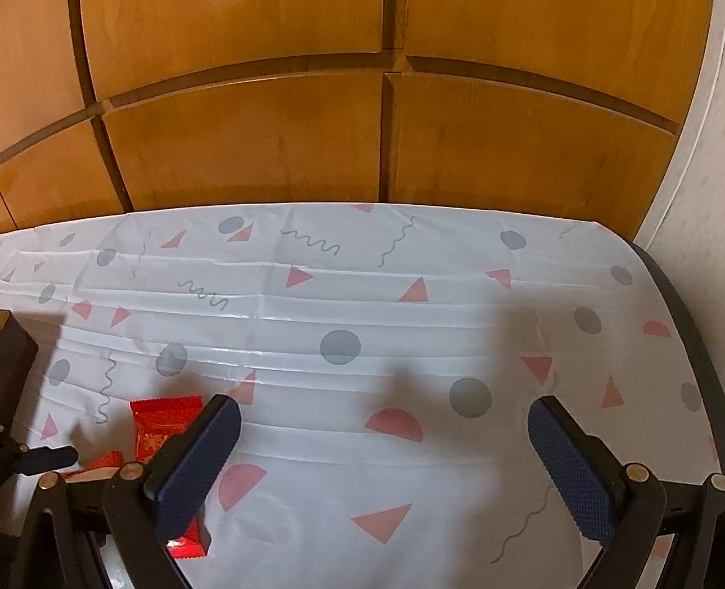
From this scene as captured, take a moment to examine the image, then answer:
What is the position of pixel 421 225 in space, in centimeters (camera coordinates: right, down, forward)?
(6.3, -7.4, 36.2)

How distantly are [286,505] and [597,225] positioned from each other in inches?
18.00

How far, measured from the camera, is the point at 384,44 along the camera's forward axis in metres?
0.275

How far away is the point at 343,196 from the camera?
0.409 metres

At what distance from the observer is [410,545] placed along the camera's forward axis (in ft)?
0.536

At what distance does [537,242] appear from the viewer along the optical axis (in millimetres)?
343

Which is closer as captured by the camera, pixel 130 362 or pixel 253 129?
pixel 130 362

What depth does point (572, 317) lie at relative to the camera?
27.4 centimetres

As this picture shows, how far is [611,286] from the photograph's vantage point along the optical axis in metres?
0.299

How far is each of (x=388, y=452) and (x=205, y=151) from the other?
38.1 centimetres

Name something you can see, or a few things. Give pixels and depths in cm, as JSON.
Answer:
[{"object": "wooden cabinet", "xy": [386, 43], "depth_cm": 27.3}]

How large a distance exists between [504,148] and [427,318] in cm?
22.6

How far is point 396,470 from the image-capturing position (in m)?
0.198

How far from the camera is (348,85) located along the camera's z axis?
309mm

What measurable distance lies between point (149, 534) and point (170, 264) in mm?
331

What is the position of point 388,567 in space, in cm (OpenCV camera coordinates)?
(1.2, 15.8, 15.4)

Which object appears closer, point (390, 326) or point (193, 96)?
point (390, 326)

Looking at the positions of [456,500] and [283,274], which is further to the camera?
[283,274]
